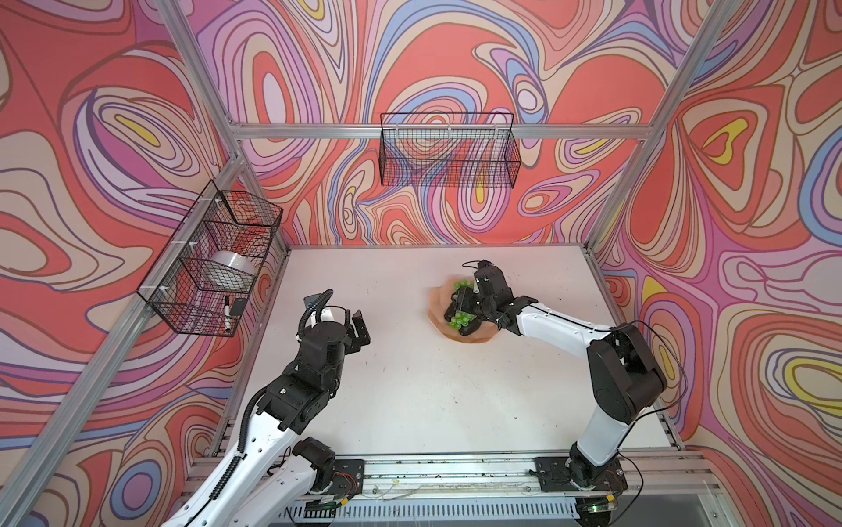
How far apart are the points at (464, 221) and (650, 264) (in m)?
0.604
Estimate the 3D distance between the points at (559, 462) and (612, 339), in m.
0.416
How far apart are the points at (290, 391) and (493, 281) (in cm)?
46.2
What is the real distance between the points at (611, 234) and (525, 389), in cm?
66.7
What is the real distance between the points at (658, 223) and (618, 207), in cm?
22.1
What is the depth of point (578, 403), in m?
0.866
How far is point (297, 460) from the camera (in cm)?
63.3
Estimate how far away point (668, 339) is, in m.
0.887
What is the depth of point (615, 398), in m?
0.486
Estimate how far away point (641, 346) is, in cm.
50.5
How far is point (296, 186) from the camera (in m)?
1.069
